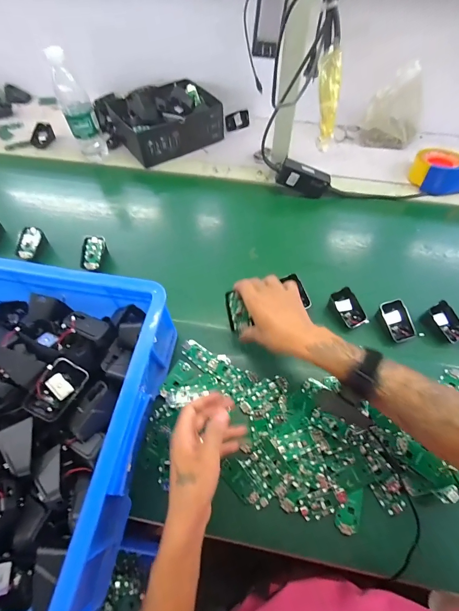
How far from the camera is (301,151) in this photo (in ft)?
2.691

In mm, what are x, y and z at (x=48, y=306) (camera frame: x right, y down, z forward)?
(-266, 1, 450)

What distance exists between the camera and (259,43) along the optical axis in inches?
20.14

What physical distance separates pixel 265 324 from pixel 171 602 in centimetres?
30.6

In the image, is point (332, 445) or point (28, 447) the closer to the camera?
point (28, 447)

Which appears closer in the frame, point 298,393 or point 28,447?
point 28,447

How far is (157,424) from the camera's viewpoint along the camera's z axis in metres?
0.462

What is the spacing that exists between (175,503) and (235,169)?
0.711 metres

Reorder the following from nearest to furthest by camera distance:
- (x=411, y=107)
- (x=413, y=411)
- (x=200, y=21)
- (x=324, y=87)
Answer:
1. (x=324, y=87)
2. (x=413, y=411)
3. (x=411, y=107)
4. (x=200, y=21)

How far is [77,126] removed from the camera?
2.346ft

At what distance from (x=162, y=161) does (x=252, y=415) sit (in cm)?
65.2

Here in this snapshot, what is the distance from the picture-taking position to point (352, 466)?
42.8 cm

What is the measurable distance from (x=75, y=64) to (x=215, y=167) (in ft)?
1.957

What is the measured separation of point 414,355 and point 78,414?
52.0cm

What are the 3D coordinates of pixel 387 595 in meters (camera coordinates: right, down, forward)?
(0.190, 0.348, 0.366)

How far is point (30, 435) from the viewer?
362mm

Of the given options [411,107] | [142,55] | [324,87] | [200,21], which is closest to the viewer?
[324,87]

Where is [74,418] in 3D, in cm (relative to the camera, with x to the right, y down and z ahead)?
(-18.9, 13.8, 37.4)

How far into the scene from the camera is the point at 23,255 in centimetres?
62.4

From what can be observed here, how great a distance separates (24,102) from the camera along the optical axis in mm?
966

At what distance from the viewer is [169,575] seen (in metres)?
0.300

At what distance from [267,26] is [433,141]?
0.647 metres

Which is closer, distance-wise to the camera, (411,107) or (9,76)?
(411,107)
